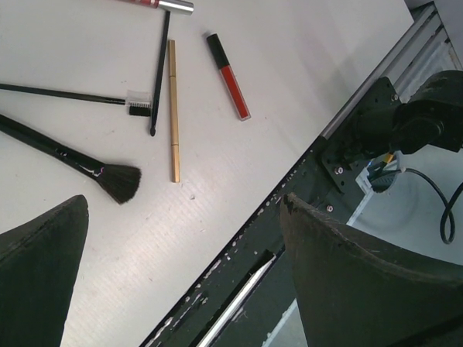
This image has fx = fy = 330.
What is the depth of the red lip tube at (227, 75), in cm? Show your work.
Actual span ≈ 10.4 cm
Edges: (210, 35), (246, 119)
Span in the image = √((246 − 210)² + (119 − 35)²) = 91 px
Depth = focal length × actual span / span in the image = 330 × 10.4 / 91 = 37.7 cm
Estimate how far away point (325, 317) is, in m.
0.100
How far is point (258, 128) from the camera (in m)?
0.412
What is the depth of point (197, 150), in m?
0.373
